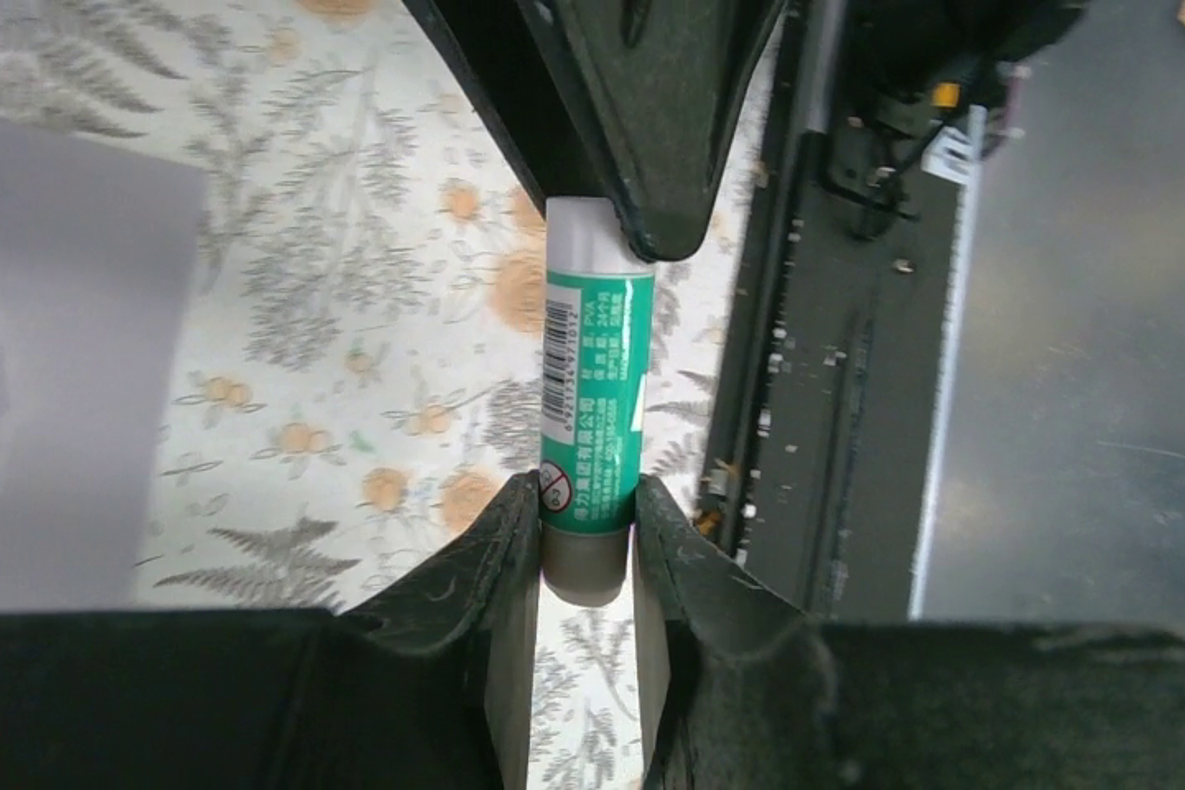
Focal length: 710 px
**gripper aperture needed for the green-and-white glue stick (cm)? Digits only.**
1.8

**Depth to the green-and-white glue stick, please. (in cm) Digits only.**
11.7

